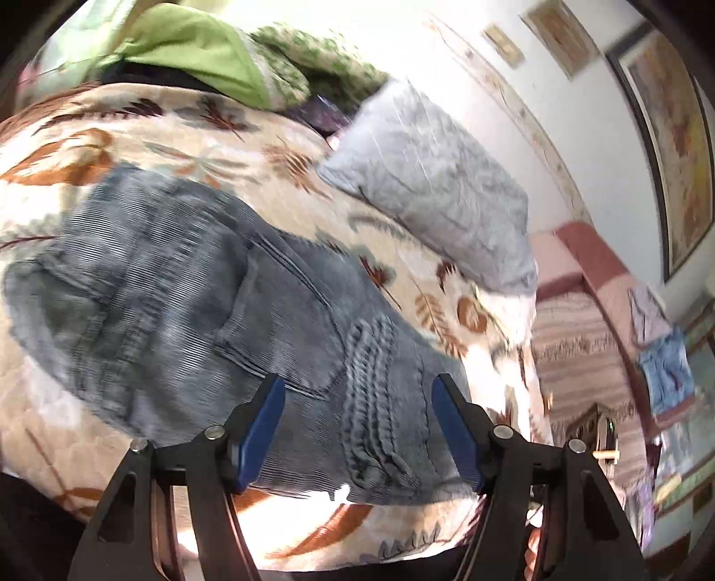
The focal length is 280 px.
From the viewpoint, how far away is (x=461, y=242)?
0.590 meters

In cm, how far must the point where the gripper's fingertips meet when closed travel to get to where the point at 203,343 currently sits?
8.6

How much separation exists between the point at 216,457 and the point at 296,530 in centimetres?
14.2

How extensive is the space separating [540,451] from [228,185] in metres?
0.367

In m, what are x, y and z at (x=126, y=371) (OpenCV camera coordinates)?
(-0.119, 0.033, 0.102)

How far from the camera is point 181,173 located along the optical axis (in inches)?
9.67

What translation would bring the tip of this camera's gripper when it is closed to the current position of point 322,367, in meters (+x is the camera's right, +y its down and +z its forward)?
(-0.027, 0.014, 0.088)

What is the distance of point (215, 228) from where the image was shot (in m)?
0.167

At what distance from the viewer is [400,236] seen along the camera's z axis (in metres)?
0.547

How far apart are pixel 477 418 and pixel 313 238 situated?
308 millimetres

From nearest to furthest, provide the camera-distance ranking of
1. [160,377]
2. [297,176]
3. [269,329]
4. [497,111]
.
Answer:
[160,377] → [269,329] → [297,176] → [497,111]

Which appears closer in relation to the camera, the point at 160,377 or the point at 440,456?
the point at 160,377

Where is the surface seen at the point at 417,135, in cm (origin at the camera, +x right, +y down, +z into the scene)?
(14.1, -39.6, 53.0)

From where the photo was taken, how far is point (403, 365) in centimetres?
27.2

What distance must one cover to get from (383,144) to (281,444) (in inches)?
21.27

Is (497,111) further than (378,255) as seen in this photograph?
Yes

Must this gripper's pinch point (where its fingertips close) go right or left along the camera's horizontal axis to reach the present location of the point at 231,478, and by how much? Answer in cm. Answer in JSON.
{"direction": "left", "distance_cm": 3.4}

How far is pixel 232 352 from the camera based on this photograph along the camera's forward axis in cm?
15.0

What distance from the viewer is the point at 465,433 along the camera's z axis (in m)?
0.077

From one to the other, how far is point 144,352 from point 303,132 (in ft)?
1.889

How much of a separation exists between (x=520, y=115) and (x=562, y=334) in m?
0.816

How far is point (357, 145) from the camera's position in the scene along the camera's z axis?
0.478 meters

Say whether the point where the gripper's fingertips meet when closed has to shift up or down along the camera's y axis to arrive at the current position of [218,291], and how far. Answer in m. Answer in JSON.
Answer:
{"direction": "up", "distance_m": 0.045}

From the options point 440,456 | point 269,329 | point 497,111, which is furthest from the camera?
point 497,111

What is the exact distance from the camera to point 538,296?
0.891m

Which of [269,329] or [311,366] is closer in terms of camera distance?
[269,329]

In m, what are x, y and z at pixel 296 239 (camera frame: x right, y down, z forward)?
(-0.062, -0.070, 0.272)
